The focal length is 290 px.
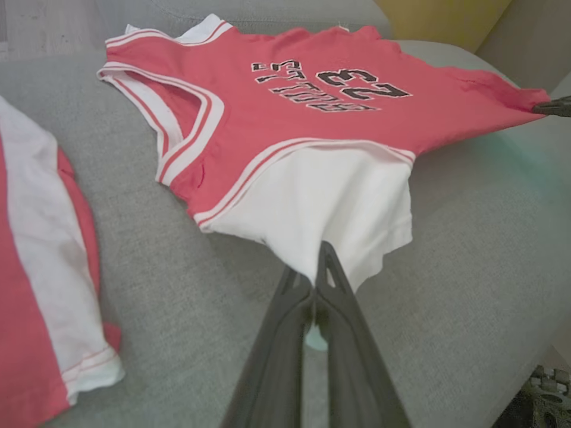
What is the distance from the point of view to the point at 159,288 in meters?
0.177

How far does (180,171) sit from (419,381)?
22.0 centimetres

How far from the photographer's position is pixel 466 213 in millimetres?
268

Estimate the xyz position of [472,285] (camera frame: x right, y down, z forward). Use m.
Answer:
(0.160, 0.061, 0.231)

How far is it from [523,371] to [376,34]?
0.505 meters

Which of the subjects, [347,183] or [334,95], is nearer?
[347,183]

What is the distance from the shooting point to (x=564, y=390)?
0.369m

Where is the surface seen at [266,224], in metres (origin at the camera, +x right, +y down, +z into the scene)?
(-0.008, 0.005, 0.125)

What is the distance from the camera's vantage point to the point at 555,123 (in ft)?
1.486

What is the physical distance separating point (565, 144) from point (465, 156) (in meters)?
0.272

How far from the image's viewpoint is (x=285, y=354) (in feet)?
0.203

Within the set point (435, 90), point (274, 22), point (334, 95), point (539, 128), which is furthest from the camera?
point (274, 22)

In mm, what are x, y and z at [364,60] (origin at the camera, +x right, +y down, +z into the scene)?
(108, -208, 393)

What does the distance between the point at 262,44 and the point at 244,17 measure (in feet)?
0.612

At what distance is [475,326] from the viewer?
215 millimetres

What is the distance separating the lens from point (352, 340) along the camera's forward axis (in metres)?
0.064

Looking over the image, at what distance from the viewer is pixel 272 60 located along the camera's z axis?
1.152 ft

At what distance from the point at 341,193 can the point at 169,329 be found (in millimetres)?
124

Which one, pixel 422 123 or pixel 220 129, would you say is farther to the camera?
pixel 422 123

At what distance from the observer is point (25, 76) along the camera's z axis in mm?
265

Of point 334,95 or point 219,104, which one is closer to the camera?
point 219,104

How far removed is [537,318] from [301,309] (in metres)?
0.292

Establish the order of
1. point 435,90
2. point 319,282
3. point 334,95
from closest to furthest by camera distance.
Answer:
point 319,282, point 334,95, point 435,90
